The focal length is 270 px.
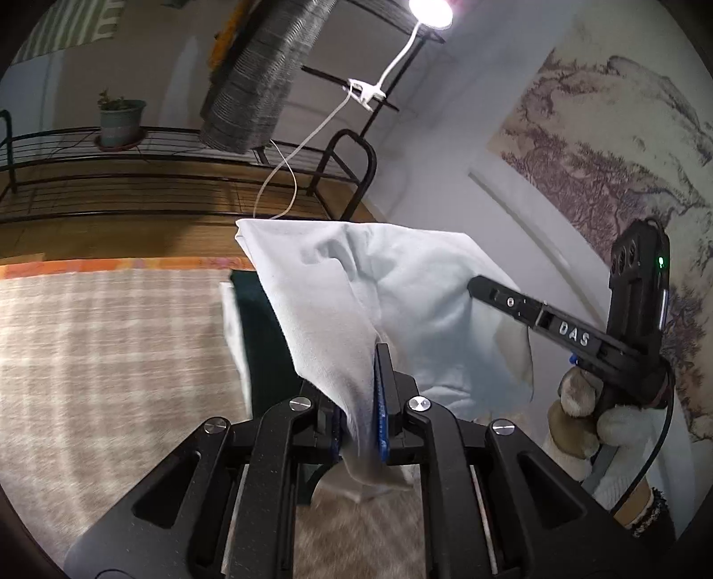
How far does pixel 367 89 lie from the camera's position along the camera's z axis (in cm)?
60.4

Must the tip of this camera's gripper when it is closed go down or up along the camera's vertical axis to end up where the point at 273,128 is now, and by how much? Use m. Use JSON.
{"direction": "up", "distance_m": 0.440}

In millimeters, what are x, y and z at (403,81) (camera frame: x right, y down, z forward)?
(222, -958, 1051)

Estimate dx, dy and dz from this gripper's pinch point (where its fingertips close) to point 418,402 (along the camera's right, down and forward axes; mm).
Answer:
(20, 4, -48)

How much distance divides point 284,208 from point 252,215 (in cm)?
15.9

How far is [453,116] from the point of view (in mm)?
947

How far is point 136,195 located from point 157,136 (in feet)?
0.692

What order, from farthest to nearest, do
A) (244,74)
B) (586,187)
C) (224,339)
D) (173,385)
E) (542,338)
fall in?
(542,338)
(586,187)
(244,74)
(224,339)
(173,385)

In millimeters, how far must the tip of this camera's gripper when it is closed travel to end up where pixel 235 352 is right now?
140

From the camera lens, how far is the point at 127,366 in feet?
0.534

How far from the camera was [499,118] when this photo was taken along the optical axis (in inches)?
31.16

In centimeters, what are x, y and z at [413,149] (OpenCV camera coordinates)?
(25.5, -60.1, 113.5)

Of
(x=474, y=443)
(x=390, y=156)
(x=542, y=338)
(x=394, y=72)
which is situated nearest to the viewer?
(x=474, y=443)

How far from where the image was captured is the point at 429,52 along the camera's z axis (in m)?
0.941

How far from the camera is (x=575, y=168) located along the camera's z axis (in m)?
0.605

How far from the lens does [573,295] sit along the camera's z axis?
65.8cm

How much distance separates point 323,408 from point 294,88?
1.255 meters

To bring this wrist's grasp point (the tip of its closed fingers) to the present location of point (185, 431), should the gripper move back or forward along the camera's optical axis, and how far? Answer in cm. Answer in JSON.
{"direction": "forward", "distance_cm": 2.9}

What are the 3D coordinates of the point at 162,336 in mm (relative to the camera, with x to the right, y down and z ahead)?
(-177, 49, 202)

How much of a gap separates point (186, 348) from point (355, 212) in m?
1.166

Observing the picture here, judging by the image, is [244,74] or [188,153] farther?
[188,153]

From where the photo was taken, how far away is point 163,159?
20.90 inches

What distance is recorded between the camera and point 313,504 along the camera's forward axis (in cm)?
16.7

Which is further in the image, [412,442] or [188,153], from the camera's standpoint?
[188,153]

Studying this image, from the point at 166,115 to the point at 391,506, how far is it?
1.276 metres

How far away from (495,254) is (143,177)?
1.291m

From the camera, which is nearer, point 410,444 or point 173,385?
point 410,444
